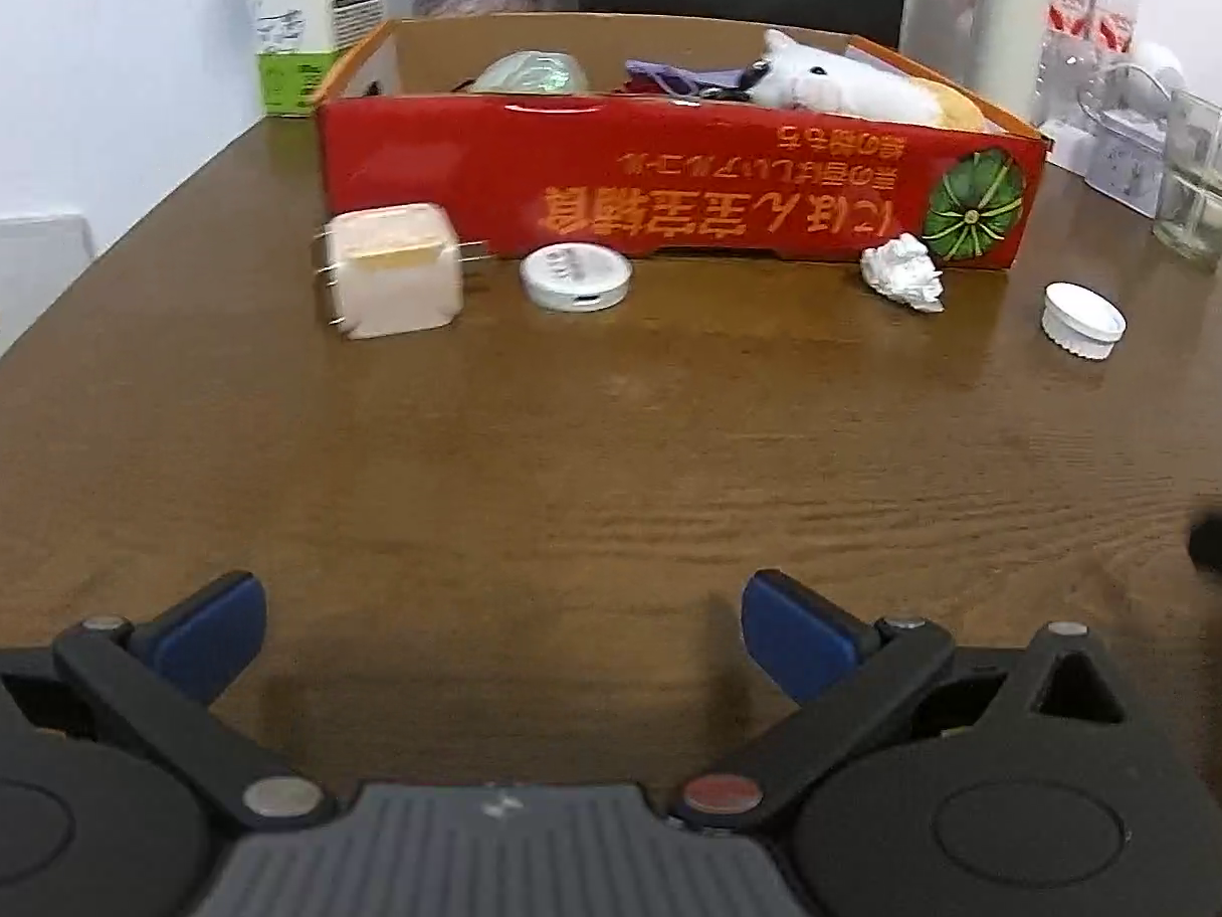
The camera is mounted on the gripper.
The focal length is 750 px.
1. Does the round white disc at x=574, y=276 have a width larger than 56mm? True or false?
False.
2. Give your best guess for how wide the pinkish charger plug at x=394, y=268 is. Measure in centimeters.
That'd be about 4.5cm.
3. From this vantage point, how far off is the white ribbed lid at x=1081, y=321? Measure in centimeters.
Looks like 24.1cm.
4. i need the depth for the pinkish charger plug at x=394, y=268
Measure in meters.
0.244m or so.
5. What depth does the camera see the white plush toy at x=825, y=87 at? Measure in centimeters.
It's 26.3cm away.
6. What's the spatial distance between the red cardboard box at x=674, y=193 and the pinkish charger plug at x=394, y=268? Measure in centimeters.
Approximately 11.4cm.
